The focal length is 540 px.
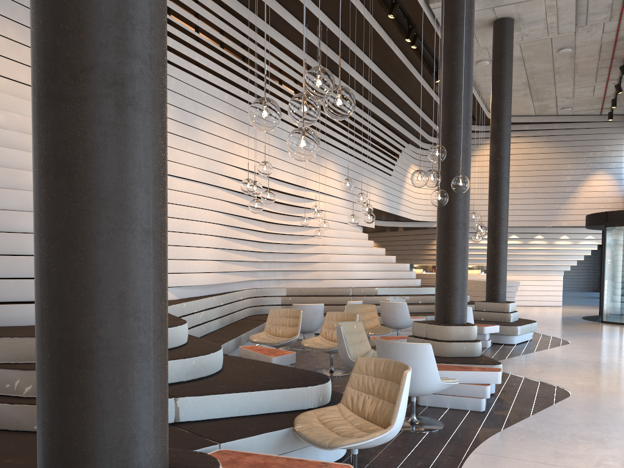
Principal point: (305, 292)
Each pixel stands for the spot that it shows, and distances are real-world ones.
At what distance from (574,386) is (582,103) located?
12466 mm

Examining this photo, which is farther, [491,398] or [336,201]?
[336,201]

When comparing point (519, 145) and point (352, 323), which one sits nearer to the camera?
point (352, 323)

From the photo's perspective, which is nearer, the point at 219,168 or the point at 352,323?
the point at 352,323

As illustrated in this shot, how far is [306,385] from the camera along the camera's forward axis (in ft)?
12.3

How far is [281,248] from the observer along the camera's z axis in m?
10.7

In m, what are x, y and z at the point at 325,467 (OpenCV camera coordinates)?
(0.10, 0.89, 2.72)

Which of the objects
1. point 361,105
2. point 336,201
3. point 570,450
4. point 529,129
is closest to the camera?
point 570,450

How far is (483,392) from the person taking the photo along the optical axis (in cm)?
515

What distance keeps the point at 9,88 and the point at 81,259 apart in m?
4.44

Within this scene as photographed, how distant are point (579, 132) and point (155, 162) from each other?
1848 centimetres

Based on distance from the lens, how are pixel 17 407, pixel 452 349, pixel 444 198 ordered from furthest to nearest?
pixel 452 349 > pixel 444 198 > pixel 17 407

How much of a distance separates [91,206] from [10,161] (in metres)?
3.70

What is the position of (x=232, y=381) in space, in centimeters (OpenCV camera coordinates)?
(-52, 63, 382)

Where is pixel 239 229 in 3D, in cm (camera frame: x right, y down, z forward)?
(-109, -103, 879)

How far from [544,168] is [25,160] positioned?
16.5 metres

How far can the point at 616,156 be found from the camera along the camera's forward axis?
1679 centimetres

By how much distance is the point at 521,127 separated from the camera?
17179mm

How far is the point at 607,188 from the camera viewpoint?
16.9 metres

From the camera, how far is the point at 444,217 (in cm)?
627

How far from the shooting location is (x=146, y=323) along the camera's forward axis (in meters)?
1.53

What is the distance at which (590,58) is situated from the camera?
1226 cm

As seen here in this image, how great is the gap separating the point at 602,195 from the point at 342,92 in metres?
17.1
